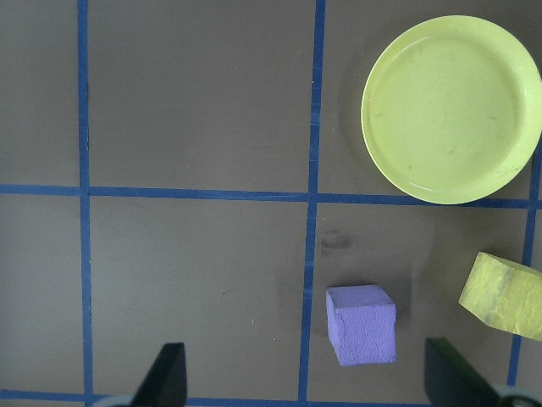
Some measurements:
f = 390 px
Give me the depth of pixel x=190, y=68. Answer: 0.404 metres
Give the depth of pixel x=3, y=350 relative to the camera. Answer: 0.441 metres
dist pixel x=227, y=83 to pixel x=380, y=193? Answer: 0.199 metres
